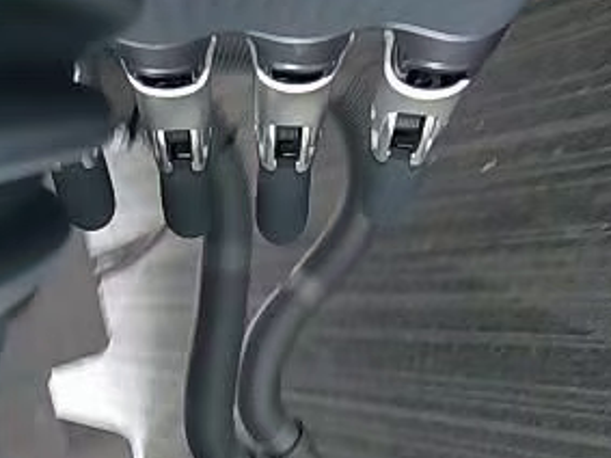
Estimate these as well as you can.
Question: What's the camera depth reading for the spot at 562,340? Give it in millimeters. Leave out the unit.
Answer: 747

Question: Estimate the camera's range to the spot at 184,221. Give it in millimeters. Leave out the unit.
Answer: 256

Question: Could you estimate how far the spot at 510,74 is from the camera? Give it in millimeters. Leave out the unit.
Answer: 737

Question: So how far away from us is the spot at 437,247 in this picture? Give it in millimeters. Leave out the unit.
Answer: 824

